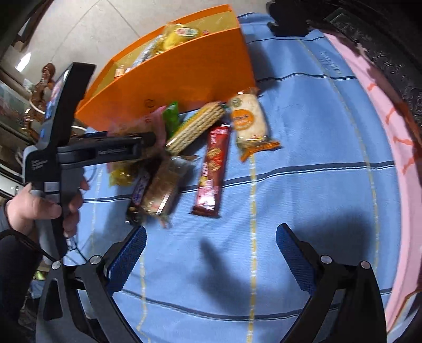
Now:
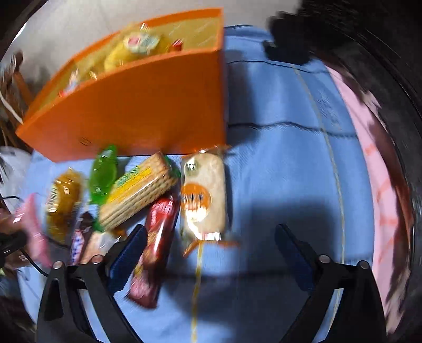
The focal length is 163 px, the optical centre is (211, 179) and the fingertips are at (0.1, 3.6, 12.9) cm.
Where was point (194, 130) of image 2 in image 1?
[232, 80]
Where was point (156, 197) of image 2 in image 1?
[213, 122]
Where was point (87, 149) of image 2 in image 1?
[149, 112]
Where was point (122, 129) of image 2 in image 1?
[181, 88]
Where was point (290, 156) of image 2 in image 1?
[304, 93]
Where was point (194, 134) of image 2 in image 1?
[233, 84]
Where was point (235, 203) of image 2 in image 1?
[272, 122]
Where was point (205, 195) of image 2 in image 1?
[249, 115]
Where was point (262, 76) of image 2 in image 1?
[273, 48]
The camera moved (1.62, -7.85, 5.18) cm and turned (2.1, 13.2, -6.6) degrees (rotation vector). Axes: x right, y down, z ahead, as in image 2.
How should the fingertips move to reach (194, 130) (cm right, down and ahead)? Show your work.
Same point in image 1: (232, 80)
Lens distortion: too large to triangulate
Depth by eye ≈ 14.1 cm
Right of the camera ≈ -1.5 cm
Down from the camera ≈ -4.5 cm
From the fingertips = (right, down, depth) - fingertips = (-1.5, -4.5, 14.1) - (0.1, 3.6, 12.9) = (-1.6, -8.1, 1.2) cm
Between the fingers? no
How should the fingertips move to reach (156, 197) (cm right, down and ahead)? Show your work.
Same point in image 1: (213, 122)
Lens distortion: small
With the camera's turn undone = (213, 122) rotated by (-2.1, -13.2, 6.6) degrees = (182, 126)
Parallax in y = 126 - 197 = -71 px
Pixels from centre = 126 - 179 = -53 px
Depth = (focal length × move down - pixels from centre × move ahead) / parallax = (163 × (-7.85) - (-53) × 5.18) / (-71) = (-1279.55 - (-274.54)) / (-71) = -1005.01 / (-71) = 14.2 cm
Right of the camera ≈ -5.0 cm
Down from the camera ≈ 1.6 cm
From the fingertips = (right, down, depth) - fingertips = (-5.0, 1.6, 14.2) - (0.1, 3.6, 12.9) = (-5.1, -2.0, 1.3) cm
Between the fingers? no
